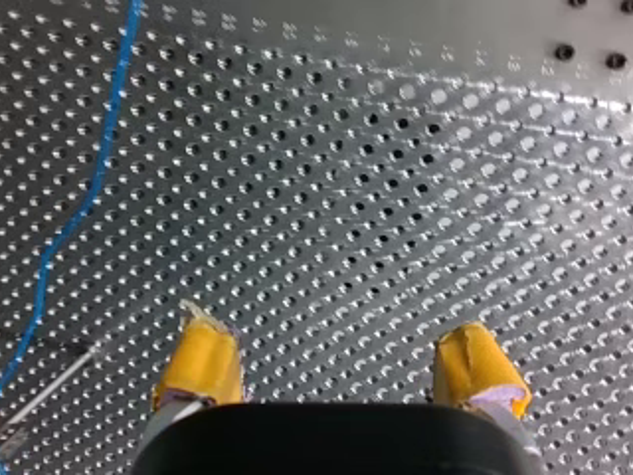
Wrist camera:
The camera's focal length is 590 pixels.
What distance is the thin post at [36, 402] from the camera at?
413 mm.
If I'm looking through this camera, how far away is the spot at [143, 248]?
443 mm.
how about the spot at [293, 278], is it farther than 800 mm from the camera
No.
